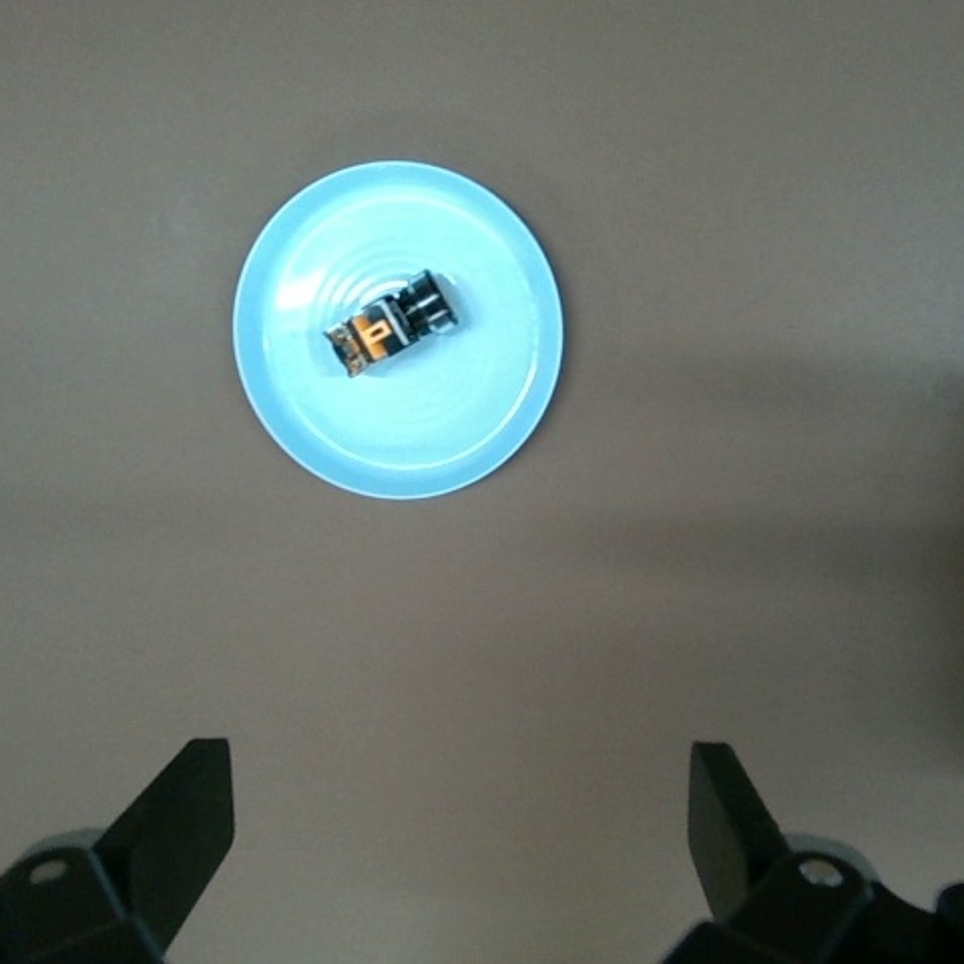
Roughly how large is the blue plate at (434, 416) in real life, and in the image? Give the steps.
Actual span ~ 18.4 cm
Edge pixels: (397, 163), (397, 497)
Apparent span = 497 - 163 = 334 px
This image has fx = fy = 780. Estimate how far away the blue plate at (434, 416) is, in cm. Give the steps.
Depth = focal length * actual span / apparent span = 780 * 18.4 / 334 = 43.0 cm
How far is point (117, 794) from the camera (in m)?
0.522
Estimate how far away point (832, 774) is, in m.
0.494
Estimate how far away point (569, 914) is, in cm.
52.4
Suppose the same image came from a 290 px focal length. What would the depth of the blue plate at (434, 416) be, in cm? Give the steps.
Depth = focal length * actual span / apparent span = 290 * 18.4 / 334 = 16.0 cm
